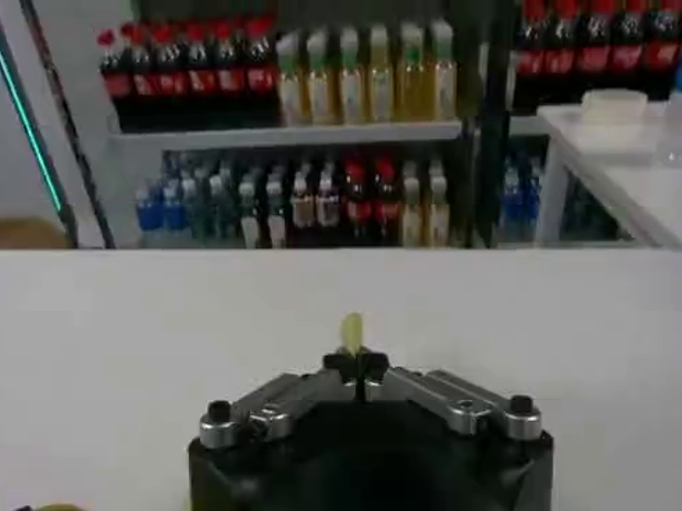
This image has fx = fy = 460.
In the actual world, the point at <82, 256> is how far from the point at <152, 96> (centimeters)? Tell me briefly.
The point at <152, 96> lies at a distance from the point at <82, 256> of about 77.4 cm.

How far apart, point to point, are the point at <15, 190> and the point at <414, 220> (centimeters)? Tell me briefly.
The distance from the point at <15, 190> to the point at <414, 220> is 176.9 cm.

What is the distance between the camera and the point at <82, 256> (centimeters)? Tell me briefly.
From the lens, the point at <82, 256> is about 49.1 cm away.

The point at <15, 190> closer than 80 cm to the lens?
no

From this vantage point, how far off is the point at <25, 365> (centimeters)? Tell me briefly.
Measured from the camera, the point at <25, 365> is 34.1 cm away.

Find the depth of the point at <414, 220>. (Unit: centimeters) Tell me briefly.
Measured from the camera, the point at <414, 220> is 120.5 cm away.

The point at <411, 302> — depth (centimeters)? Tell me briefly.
The camera is separated from the point at <411, 302> by 37.9 cm.

